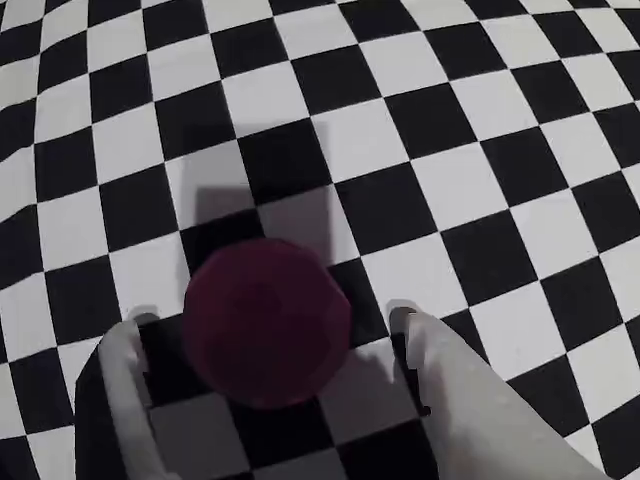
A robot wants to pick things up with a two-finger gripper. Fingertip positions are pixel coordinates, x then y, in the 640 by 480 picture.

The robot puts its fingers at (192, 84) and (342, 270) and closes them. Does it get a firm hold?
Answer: No

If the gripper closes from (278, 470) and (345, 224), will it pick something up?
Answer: Yes

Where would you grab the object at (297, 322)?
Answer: [[165, 396], [380, 271]]

